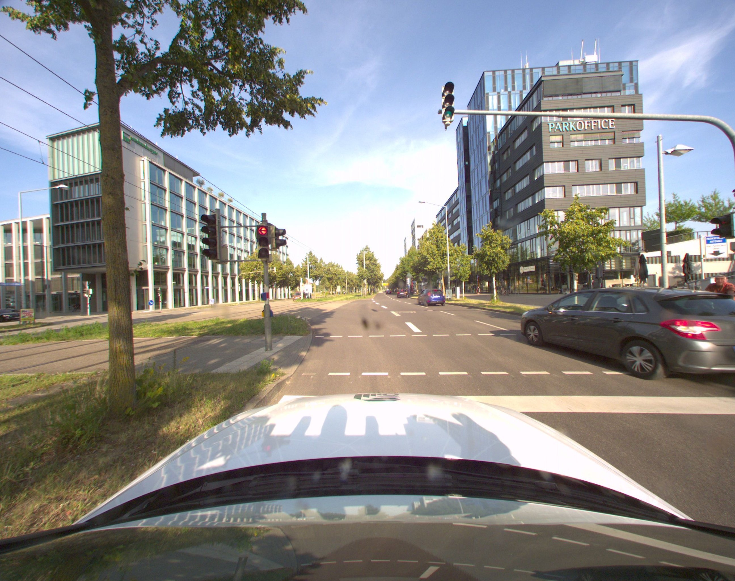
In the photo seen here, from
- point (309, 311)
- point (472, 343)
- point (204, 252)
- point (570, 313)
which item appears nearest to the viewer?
point (570, 313)

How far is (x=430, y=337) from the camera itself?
8.39 metres

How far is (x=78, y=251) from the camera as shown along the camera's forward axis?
44.1 metres

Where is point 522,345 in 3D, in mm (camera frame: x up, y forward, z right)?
(-1428, 6981, 3799)

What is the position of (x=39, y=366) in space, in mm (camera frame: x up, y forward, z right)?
(-1663, 5994, -7264)

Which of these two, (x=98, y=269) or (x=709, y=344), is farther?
(x=98, y=269)

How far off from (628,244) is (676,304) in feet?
33.6

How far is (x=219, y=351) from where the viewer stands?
22.7 ft

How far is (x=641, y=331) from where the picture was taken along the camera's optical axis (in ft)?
14.7

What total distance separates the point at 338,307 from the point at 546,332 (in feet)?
58.5

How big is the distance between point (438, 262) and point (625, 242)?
25.5 m

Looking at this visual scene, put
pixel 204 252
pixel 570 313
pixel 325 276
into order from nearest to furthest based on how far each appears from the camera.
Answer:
pixel 570 313 → pixel 204 252 → pixel 325 276

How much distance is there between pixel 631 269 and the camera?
35.0 m

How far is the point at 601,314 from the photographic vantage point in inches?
206

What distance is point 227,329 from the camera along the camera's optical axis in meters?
10.2

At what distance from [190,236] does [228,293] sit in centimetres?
1711

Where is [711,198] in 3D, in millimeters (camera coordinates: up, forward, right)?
(13640, 41872, 51570)

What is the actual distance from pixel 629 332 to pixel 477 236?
58.9 ft

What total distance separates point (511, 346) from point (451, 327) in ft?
11.4

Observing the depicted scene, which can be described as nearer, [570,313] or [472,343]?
[570,313]

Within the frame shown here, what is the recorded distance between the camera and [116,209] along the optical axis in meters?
3.10

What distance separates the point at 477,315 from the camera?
14947 mm

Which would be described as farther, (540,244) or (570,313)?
(540,244)
